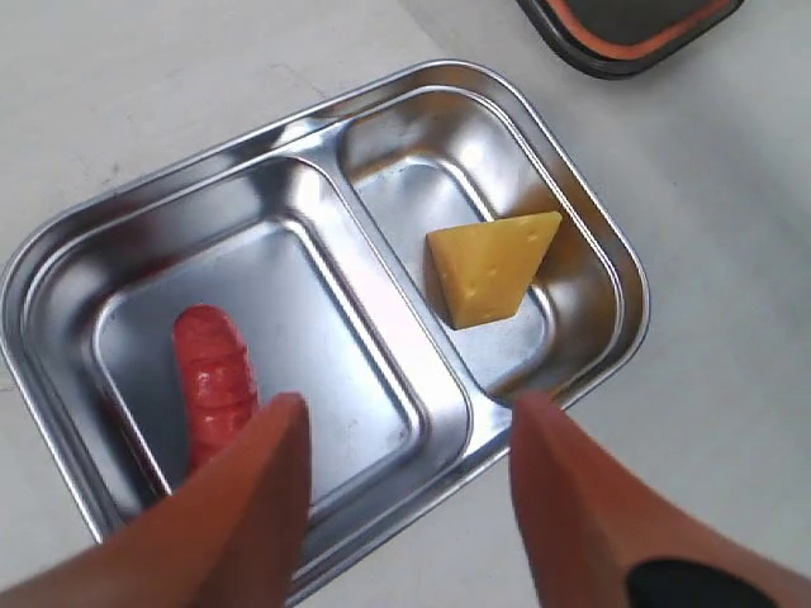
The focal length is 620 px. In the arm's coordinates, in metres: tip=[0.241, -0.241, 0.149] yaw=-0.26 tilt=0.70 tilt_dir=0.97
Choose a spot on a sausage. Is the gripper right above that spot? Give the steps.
Sausage: at (218, 380)
Spot straight below the gripper: (308, 454)
Gap right in the picture ~ -0.039 m
Gap up in the picture ~ 0.027 m
Picture right, in the arm's axes = (cos(yaw), sin(yaw)) = (cos(-0.26), sin(-0.26)) = (0.966, -0.257)
Picture up, in the arm's axes = (-sin(yaw), cos(yaw)) = (0.257, 0.966)
Move = gap right * picture right + gap up * picture up = -0.039 * (0.966, -0.257) + 0.027 * (0.257, 0.966) = (-0.031, 0.036) m
Target = tip + move = (0.241, -0.241) + (-0.031, 0.036) = (0.210, -0.205) m
Distance to move = sqrt((-0.031)**2 + 0.036**2) = 0.048 m
Lined up (within 0.02 m)? 0.048 >= 0.02, so no
